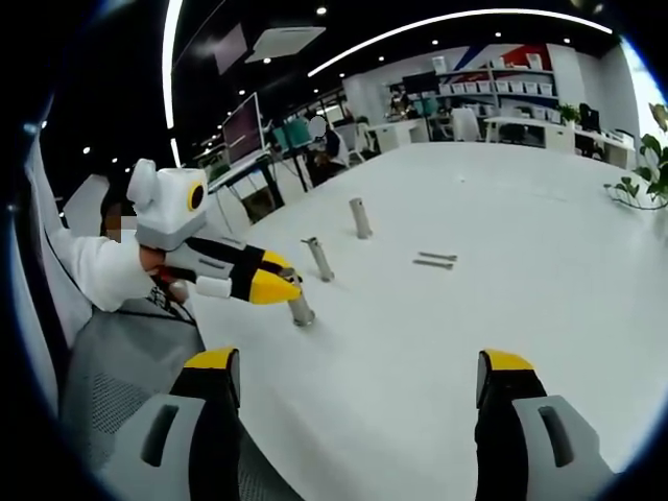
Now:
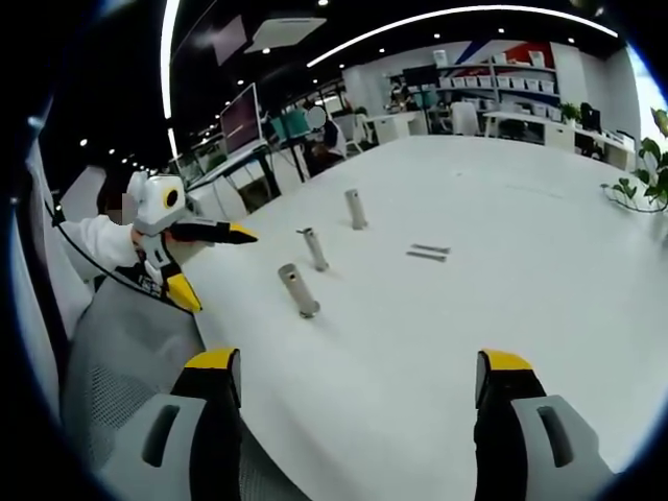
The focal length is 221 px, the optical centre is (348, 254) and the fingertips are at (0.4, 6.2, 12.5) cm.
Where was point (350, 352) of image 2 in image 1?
[355, 361]
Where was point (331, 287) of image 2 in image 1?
[336, 296]
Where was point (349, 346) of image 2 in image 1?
[354, 355]
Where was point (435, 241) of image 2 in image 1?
[441, 249]
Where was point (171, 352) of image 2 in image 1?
[174, 362]
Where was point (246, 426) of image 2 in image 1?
[245, 429]
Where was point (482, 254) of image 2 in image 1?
[488, 259]
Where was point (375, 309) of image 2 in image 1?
[381, 318]
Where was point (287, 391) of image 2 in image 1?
[289, 400]
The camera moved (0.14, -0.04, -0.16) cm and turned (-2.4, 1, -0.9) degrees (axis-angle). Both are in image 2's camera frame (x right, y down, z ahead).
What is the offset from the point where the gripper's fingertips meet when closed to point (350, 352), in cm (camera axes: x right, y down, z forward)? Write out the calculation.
Match in image 1: (355, 361)
Lens distortion: small
With the camera's turn undone = (355, 361) rotated by (2.4, -1, 0.9) degrees = (349, 350)
Disparity in y = 350 - 352 = -2 px, too small to triangulate
Depth by eye: about 19.4 cm
Right of the camera: about 0.1 cm
Down from the camera: about 9.2 cm
From the fingertips = (right, down, depth) - fingertips = (0.1, 9.2, 19.4) - (0.4, 6.2, 12.5) = (-0.3, 3.0, 6.9) cm
Between the fingers? no
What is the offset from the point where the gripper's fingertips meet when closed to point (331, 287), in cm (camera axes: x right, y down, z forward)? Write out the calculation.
Match in image 1: (336, 296)
Lens distortion: small
With the camera's turn undone = (336, 296) rotated by (2.4, -1, 0.9) degrees = (332, 286)
Disparity in x = 332 - 331 = 1 px, too small to triangulate
Depth by eye: about 27.2 cm
Right of the camera = (x - centre x) * depth / focal length = (331 - 348) * 27.2 / 221 = -2.1 cm
Down from the camera = (y - centre y) * depth / focal length = (287 - 254) * 27.2 / 221 = 4.1 cm
From the fingertips = (right, down, depth) - fingertips = (-2.1, 4.1, 27.2) - (0.4, 6.2, 12.5) = (-2.5, -2.1, 14.7) cm
Between the fingers? no
